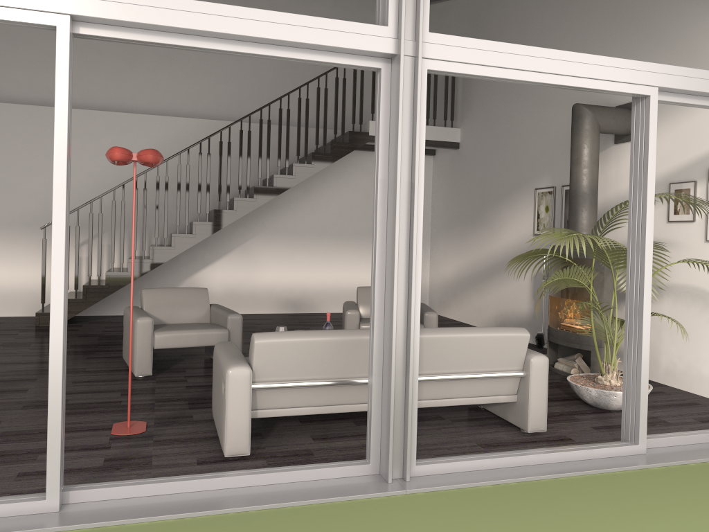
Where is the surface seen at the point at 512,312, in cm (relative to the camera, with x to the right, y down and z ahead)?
(207, 93, 807)

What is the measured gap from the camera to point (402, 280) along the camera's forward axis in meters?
3.19

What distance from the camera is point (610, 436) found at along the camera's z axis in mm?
4074

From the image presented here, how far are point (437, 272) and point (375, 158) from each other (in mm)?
7173

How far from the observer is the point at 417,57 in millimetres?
3152

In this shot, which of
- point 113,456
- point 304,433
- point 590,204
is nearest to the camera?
point 113,456

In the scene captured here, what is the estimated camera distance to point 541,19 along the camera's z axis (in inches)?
298

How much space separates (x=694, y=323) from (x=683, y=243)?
0.70 metres

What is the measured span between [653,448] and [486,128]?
5.82m

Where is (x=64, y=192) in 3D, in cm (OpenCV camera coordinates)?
(-128, -22, 271)

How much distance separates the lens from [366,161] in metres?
10.2

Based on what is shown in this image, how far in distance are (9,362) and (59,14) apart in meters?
4.21

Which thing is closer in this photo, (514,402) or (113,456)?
(113,456)

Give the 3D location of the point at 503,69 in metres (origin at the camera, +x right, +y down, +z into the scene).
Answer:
(0.81, -0.94, 3.35)

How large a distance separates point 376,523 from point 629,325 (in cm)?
203

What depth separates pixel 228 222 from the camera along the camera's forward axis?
858cm

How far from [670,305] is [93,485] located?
16.2 ft

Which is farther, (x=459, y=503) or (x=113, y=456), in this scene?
(x=113, y=456)

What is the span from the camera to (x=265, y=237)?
9734mm

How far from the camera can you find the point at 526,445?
12.6 feet

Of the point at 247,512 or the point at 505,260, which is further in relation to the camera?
the point at 505,260

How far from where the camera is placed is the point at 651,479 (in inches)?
132

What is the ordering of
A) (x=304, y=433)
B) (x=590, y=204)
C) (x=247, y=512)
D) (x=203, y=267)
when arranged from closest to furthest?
(x=247, y=512)
(x=304, y=433)
(x=590, y=204)
(x=203, y=267)
